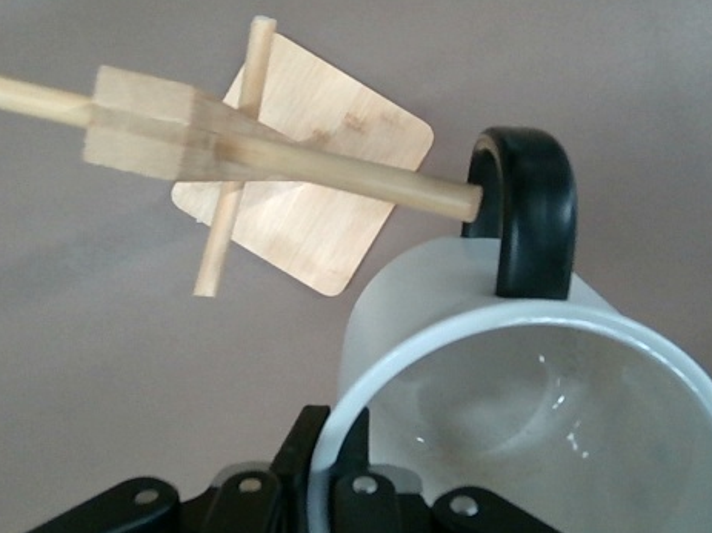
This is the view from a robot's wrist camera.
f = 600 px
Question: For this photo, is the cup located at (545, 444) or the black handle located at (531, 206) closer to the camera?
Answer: black handle

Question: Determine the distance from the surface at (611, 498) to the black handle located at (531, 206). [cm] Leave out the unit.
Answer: 9.7

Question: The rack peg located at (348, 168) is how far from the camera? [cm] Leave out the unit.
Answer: 16.4

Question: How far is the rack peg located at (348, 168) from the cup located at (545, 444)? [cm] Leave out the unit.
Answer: 11.3

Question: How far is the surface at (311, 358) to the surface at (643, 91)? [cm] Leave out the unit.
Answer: 35.0

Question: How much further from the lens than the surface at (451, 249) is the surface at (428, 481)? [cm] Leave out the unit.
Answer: 2.6

